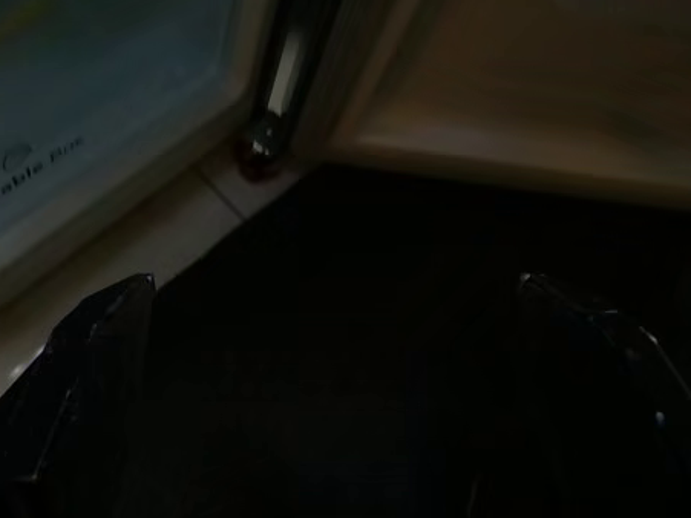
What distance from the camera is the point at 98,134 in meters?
0.398

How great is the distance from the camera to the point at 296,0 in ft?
1.282

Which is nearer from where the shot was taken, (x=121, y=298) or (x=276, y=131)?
(x=121, y=298)

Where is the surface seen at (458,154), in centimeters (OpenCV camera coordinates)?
(8.8, -8.3, 49.7)

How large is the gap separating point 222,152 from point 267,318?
151mm

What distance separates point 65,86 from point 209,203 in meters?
0.172

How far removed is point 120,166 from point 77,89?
0.062 meters

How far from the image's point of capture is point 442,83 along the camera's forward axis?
42.2cm

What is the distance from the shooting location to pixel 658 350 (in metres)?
0.082

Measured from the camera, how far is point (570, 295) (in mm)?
94

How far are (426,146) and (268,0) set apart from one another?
165 millimetres

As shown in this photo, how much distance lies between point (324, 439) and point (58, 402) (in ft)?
1.334

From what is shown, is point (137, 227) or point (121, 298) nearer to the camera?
point (121, 298)

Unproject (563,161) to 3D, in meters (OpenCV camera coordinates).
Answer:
(0.175, -0.079, 0.514)

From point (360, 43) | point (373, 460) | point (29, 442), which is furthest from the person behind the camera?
point (373, 460)

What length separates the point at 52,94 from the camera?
1.177 feet

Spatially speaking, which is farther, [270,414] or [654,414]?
[270,414]

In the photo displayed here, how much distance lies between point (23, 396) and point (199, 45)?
0.411m

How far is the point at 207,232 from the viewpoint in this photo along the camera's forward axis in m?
0.505

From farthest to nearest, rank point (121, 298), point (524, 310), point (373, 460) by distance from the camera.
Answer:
point (373, 460) > point (524, 310) > point (121, 298)

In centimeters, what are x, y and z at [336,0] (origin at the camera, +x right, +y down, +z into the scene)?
(-0.6, -14.9, 35.3)

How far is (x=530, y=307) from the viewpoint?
0.342 feet

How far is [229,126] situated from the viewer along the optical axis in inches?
19.39
